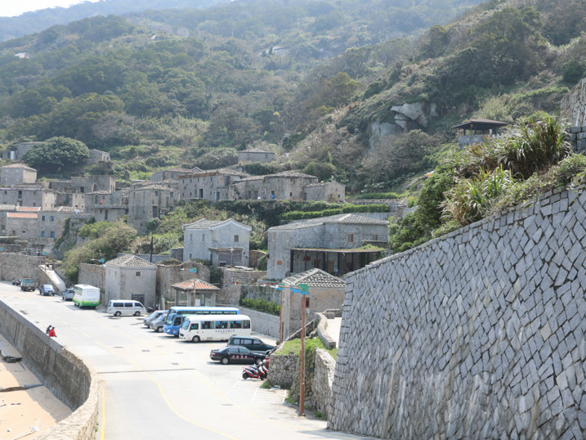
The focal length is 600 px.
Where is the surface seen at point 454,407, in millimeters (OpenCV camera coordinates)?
(3108, 3618, 11636)

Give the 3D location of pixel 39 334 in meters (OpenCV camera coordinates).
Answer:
(-14.88, 6.69, 33.97)

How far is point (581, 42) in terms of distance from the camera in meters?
62.2

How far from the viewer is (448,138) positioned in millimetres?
63342

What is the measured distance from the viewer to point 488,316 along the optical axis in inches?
443

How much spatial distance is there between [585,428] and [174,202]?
68.6 metres

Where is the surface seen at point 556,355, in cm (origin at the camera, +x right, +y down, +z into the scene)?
(396, 204, 921)

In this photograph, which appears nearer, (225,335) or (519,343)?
(519,343)

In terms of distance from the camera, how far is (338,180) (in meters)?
69.0

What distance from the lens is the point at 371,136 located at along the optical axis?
7236 cm

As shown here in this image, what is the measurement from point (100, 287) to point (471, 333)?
50740 millimetres

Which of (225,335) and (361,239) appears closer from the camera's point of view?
(225,335)

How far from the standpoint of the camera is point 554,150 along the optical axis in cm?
1418

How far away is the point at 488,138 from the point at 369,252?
2889cm

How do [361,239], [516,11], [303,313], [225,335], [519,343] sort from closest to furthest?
1. [519,343]
2. [303,313]
3. [225,335]
4. [361,239]
5. [516,11]

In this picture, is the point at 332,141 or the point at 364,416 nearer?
the point at 364,416

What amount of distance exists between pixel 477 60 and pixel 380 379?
2486 inches

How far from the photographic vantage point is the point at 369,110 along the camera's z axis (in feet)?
249

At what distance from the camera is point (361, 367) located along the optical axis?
16.8 m

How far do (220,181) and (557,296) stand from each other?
6419 cm

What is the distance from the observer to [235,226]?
55.0 m

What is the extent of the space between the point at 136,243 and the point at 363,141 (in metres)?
30.0

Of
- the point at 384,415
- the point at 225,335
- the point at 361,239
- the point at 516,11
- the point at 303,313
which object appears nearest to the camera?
the point at 384,415
